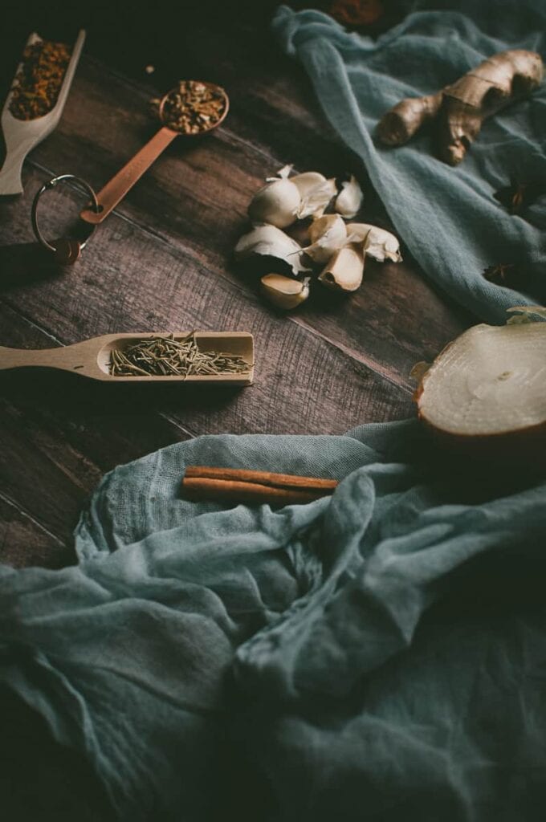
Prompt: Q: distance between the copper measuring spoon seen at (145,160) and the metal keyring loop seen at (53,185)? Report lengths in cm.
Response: 5.4

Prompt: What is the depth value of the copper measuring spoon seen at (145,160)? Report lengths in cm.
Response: 55.1

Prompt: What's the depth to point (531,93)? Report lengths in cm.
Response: 57.2

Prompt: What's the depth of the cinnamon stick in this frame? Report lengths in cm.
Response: 46.7

